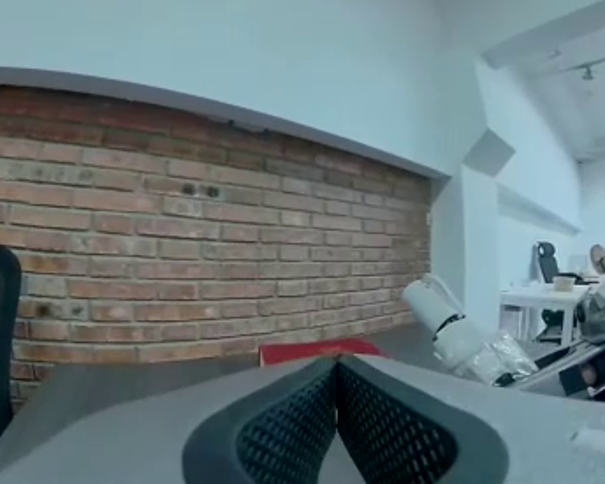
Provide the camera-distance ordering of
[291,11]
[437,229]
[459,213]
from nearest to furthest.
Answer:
[291,11] → [459,213] → [437,229]

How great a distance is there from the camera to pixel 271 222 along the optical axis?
35.05 inches

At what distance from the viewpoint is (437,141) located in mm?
1121

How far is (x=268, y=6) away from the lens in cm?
72.6

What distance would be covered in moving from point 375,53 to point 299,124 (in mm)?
560

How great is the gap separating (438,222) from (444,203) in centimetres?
10.5

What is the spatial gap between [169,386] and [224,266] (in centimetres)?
38.7

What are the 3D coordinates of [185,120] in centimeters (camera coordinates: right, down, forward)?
(-37.2, -37.0, 75.7)

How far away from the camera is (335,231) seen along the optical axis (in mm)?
1007

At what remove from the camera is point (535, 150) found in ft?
6.38

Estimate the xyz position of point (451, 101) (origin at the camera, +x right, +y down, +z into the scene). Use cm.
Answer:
(76.5, -73.6, 113.6)

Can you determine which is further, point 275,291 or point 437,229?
point 437,229

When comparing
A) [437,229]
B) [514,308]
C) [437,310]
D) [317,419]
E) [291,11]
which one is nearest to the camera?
[317,419]

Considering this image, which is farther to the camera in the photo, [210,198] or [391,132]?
[391,132]

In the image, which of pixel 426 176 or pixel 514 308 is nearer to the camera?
pixel 426 176

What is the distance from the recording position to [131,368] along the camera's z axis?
0.55 meters

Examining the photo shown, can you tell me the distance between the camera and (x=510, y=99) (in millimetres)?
1729

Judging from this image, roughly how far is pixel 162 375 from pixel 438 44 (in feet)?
6.42

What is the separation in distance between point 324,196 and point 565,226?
12.778 feet

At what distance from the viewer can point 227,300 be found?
81.7 centimetres

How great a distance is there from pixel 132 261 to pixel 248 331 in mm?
406

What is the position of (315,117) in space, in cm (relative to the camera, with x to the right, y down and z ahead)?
(3.7, -40.8, 81.1)

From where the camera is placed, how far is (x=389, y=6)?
1017 millimetres
